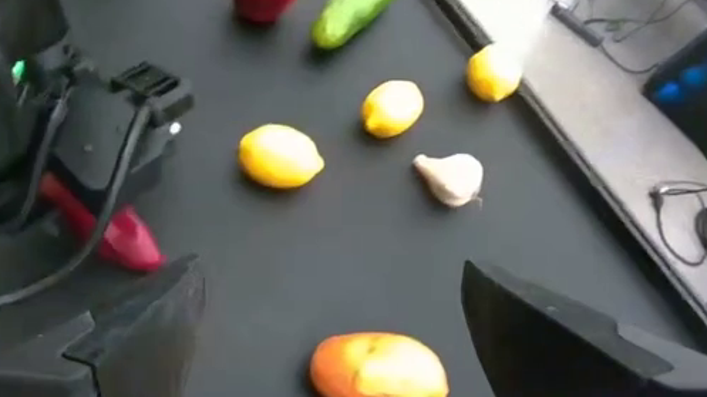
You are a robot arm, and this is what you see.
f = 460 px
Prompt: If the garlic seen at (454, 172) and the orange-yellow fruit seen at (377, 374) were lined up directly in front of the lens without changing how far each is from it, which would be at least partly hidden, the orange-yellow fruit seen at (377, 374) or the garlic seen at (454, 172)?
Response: The garlic.

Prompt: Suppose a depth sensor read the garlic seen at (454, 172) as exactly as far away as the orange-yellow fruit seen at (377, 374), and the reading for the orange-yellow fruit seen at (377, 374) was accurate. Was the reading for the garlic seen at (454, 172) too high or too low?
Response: Too low.

